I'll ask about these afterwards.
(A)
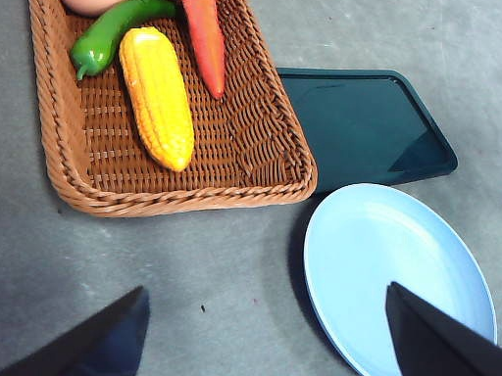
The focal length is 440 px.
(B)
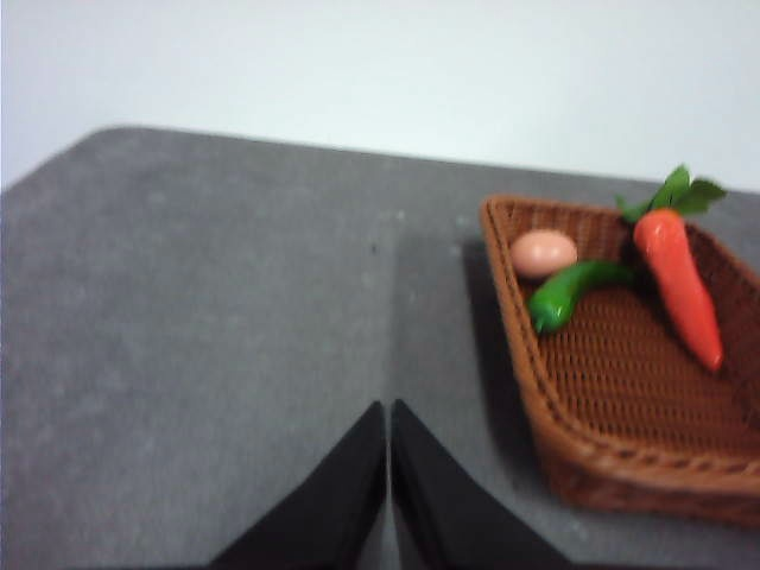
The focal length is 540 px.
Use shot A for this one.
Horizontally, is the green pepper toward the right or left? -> left
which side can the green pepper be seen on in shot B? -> right
